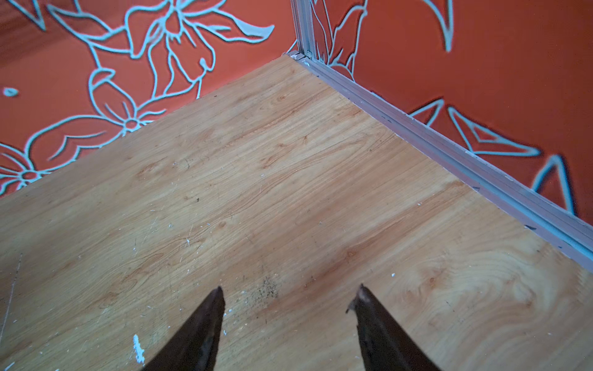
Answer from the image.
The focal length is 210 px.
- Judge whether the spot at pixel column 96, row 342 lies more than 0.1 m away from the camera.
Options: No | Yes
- Yes
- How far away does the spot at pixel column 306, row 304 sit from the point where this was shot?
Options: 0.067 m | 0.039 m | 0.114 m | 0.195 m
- 0.195 m
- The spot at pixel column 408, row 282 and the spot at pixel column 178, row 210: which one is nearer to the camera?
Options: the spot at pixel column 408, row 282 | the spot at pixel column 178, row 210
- the spot at pixel column 408, row 282
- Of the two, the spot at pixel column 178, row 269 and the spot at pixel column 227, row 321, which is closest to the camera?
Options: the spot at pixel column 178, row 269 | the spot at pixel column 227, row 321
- the spot at pixel column 227, row 321
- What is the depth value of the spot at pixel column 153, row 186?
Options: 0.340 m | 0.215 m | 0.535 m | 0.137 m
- 0.340 m
